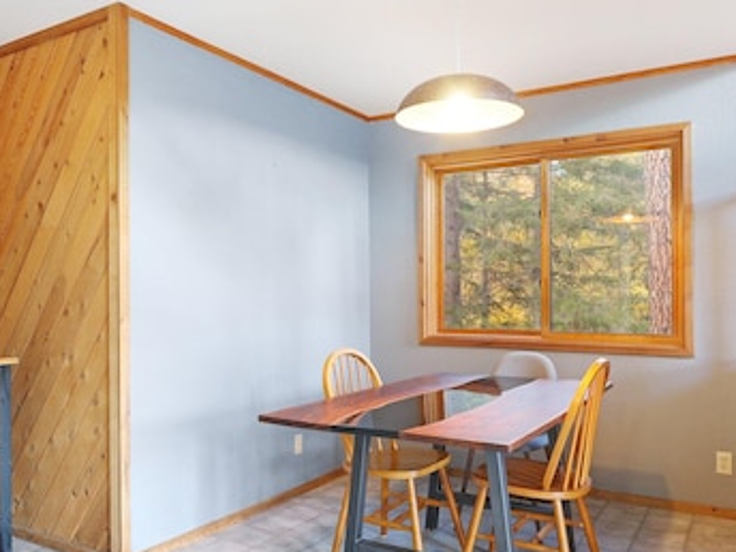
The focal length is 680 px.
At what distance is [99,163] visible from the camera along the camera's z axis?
292 centimetres

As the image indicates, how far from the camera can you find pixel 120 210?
2.87 meters

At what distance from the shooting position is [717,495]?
3616 mm

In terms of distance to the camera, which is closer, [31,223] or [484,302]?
[31,223]

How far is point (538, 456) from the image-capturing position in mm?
3267

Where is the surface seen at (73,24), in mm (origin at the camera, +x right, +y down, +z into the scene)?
(-1308, -1109, 3023)

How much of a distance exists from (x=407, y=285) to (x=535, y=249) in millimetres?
884

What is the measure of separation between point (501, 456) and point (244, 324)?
1.69m

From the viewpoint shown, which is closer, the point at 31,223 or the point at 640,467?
the point at 31,223

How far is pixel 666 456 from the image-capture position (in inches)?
147

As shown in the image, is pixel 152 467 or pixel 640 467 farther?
pixel 640 467

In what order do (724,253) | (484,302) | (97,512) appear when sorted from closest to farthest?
(97,512) < (724,253) < (484,302)

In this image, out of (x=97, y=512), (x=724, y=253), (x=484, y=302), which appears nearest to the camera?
(x=97, y=512)

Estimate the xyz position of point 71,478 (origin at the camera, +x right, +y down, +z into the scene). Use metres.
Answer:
(-1.35, 0.92, 2.97)

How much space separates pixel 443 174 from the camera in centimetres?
464

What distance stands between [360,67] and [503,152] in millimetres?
1100

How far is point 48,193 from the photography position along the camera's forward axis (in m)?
3.13

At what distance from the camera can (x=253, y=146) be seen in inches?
146

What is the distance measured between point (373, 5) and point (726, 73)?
198 centimetres

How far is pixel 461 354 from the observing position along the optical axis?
4.42 m

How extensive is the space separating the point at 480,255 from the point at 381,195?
0.81 m

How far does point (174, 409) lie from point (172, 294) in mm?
539

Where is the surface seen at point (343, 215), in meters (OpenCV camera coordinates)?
(-0.17, -0.40, 4.52)
